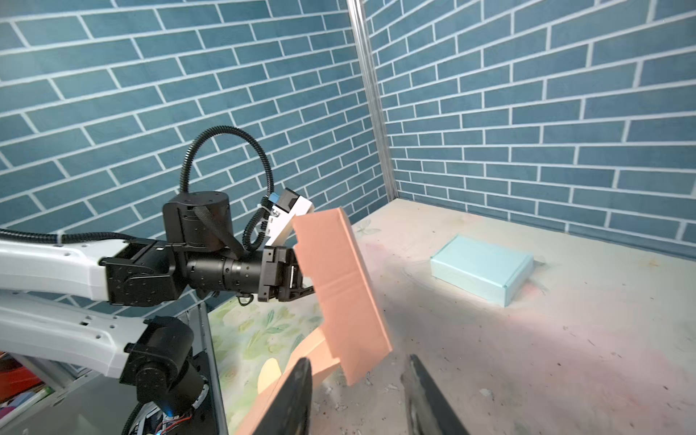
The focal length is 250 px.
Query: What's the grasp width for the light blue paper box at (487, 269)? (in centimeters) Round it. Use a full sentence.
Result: The span of the light blue paper box at (487, 269) from edge to edge is 11 centimeters.
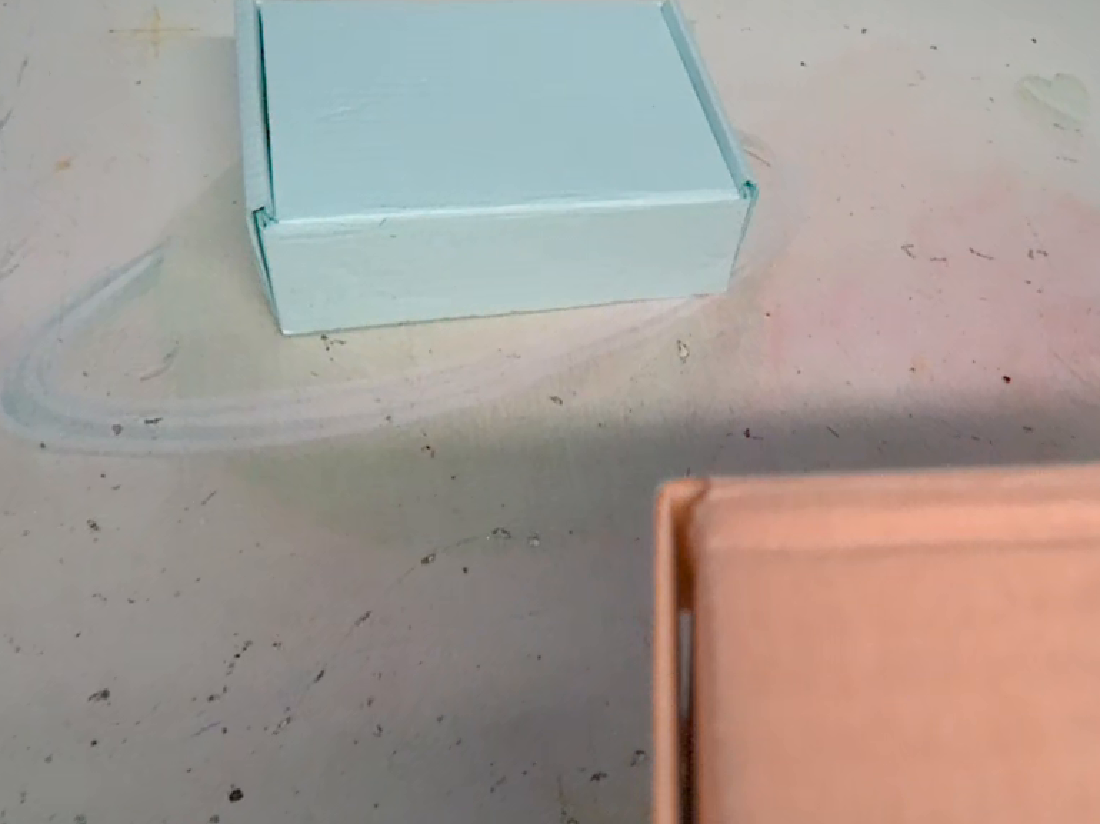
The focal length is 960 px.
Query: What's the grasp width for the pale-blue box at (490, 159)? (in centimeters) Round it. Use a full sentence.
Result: The span of the pale-blue box at (490, 159) from edge to edge is 11 centimeters.
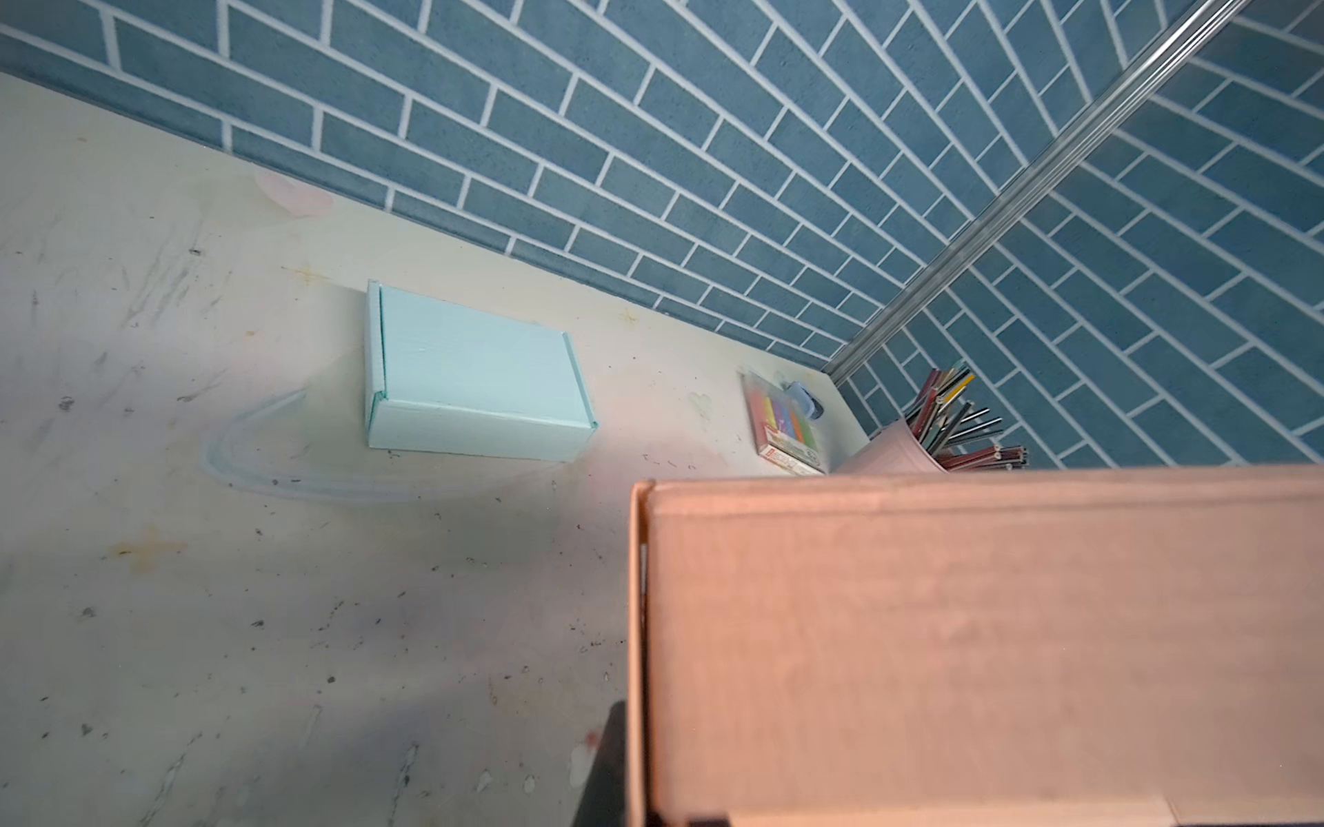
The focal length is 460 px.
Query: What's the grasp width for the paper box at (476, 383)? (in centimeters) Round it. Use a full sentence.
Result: The span of the paper box at (476, 383) from edge to edge is 11 centimeters.
